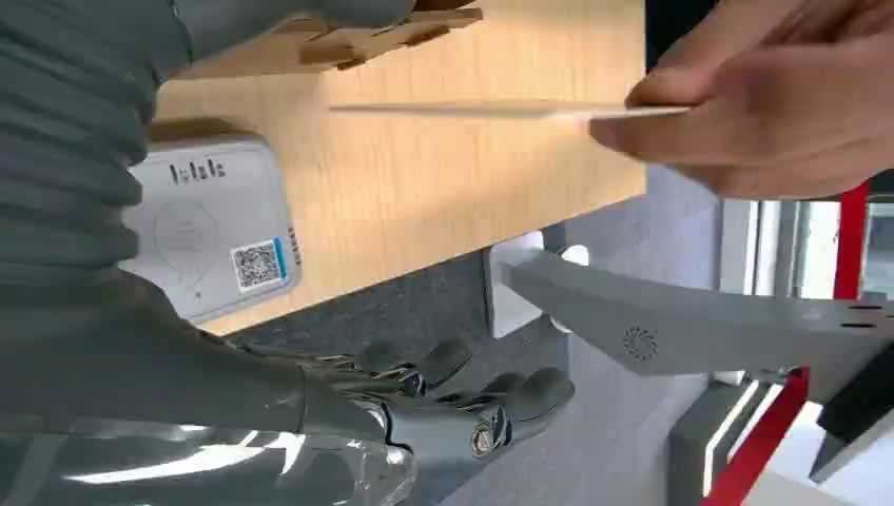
**In the real world, how wide is the QR sticker at <255, 258> in mm? Answer in a sentence.**
That'd be about 22 mm.

**Checking: how far is the QR sticker at <255, 258> from my camera right now in mm? Tell me briefly.**
231 mm or so.

